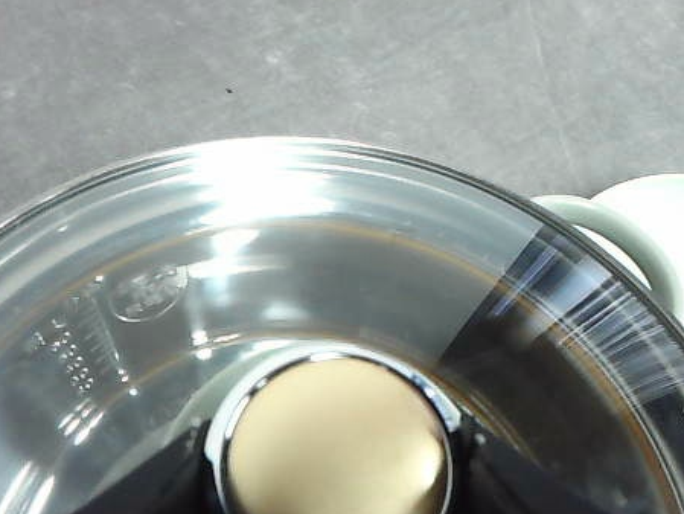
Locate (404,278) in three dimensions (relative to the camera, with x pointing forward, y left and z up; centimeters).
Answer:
(23.3, -2.1, -0.7)

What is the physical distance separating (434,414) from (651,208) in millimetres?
336

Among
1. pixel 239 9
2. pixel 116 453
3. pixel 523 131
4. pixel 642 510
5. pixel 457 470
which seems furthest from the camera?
pixel 239 9

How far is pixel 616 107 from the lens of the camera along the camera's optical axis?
457 millimetres

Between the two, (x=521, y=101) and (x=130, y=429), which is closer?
(x=130, y=429)

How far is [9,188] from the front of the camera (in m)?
0.372

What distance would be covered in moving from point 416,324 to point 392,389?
123 mm

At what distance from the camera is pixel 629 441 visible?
0.205m

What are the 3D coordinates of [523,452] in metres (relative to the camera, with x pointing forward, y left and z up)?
(0.223, -0.059, -0.064)

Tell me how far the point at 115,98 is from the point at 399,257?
10.08 inches

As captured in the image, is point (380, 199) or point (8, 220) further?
point (380, 199)

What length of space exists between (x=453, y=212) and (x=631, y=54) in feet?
1.068

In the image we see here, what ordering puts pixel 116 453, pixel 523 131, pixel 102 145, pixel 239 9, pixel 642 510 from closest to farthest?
pixel 642 510 → pixel 116 453 → pixel 102 145 → pixel 523 131 → pixel 239 9

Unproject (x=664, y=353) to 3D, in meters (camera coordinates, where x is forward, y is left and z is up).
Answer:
(0.207, -0.096, -0.029)

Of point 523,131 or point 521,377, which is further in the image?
point 523,131

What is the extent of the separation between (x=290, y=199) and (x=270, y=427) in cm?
12.9

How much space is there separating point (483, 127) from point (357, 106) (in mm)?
79

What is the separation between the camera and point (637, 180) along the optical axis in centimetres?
40.1

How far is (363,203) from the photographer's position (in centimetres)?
23.1

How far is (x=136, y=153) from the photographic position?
39.4 centimetres

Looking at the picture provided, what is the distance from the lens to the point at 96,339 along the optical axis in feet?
0.714

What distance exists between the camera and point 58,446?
0.695 feet

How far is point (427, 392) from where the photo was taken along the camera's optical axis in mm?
115
